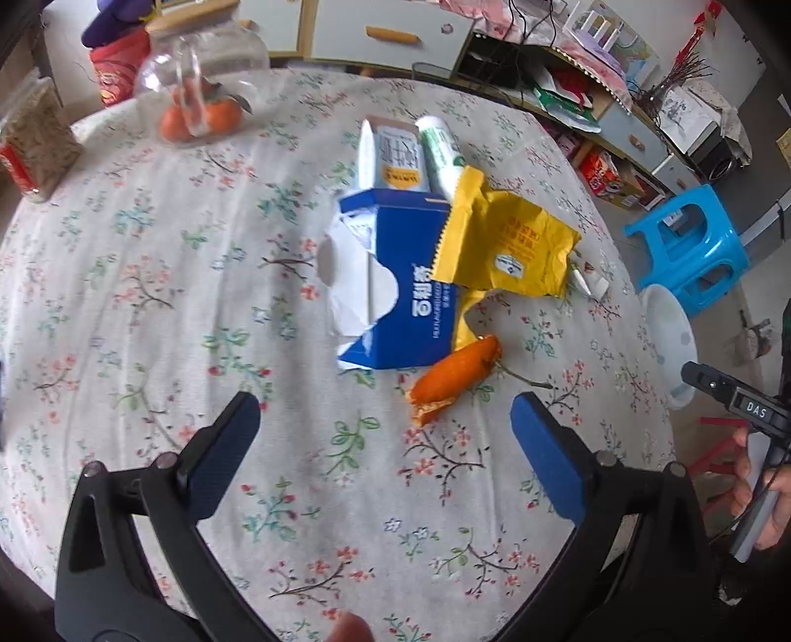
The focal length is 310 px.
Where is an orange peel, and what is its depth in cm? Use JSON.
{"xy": [458, 378], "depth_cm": 15.7}
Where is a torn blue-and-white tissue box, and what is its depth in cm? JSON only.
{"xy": [396, 297], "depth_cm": 16.2}
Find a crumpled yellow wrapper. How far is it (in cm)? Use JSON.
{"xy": [509, 247], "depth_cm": 18.7}
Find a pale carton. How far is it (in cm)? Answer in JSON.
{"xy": [396, 158], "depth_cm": 20.0}
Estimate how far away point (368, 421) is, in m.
0.160
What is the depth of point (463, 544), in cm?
13.9
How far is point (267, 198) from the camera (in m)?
0.196
